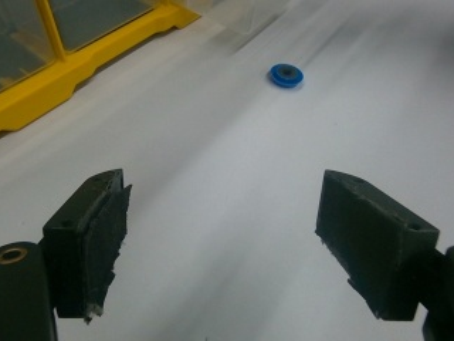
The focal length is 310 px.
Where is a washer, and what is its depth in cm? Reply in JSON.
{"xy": [284, 74], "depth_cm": 27.6}
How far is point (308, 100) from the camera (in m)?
0.27
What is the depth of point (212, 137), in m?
0.24
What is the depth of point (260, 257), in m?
0.18
